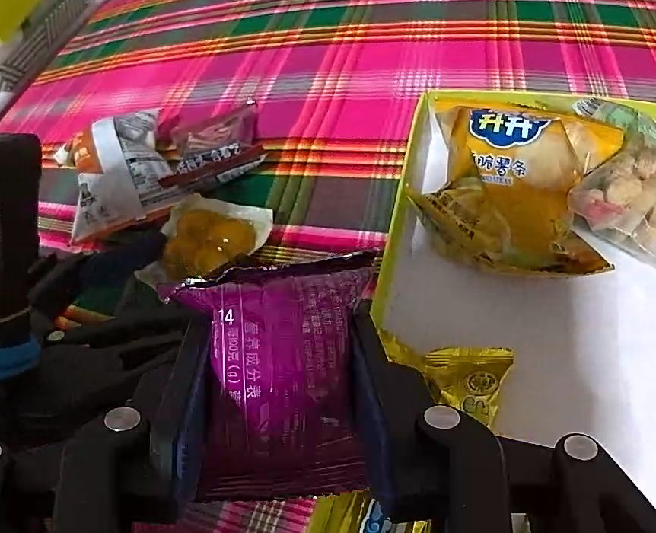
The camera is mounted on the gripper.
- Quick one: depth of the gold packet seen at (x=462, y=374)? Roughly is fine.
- 179 mm
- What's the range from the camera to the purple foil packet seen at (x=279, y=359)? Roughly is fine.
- 110 mm
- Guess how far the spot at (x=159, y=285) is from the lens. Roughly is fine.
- 253 mm
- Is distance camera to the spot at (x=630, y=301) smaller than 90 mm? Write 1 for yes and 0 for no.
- 0
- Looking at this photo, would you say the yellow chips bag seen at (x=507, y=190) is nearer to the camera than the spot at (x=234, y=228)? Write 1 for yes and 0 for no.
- 1
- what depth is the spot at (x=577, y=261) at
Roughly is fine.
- 164 mm
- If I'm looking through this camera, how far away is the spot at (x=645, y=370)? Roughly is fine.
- 171 mm
